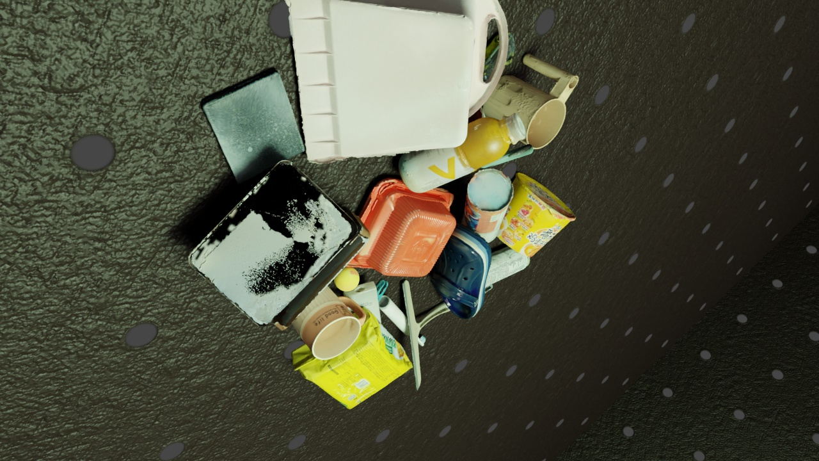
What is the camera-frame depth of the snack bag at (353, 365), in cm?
105.5
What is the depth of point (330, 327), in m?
0.870
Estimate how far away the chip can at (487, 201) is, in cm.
97.0
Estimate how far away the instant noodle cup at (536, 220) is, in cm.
110.3
